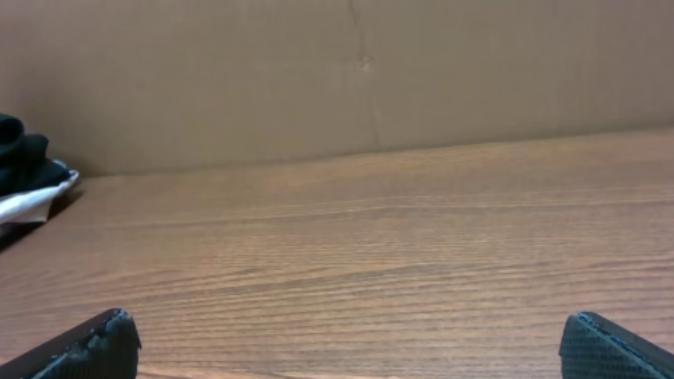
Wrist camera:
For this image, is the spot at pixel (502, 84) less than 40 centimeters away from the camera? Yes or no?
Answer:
No.
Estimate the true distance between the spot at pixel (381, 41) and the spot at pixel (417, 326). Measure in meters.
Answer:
0.360 meters.
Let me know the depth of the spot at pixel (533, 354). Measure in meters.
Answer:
0.303 meters.
